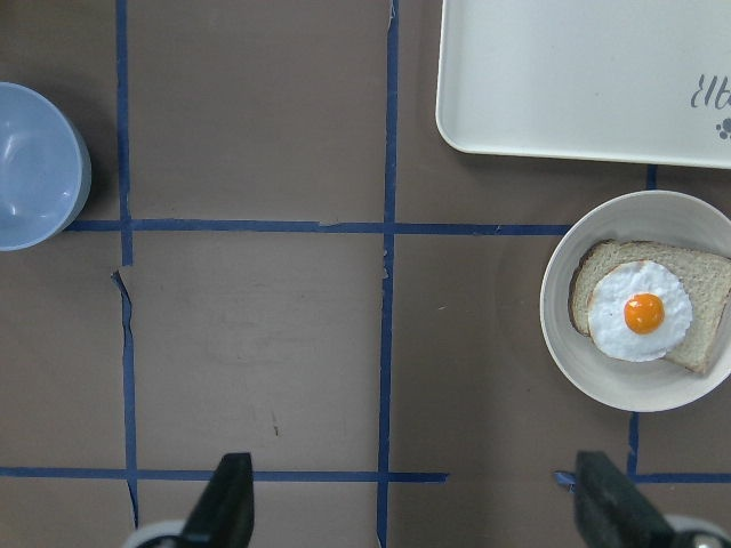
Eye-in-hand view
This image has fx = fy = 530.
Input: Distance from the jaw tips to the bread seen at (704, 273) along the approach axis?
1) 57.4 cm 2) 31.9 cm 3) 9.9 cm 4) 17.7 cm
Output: 2
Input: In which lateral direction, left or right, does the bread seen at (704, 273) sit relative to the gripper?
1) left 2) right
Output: 2
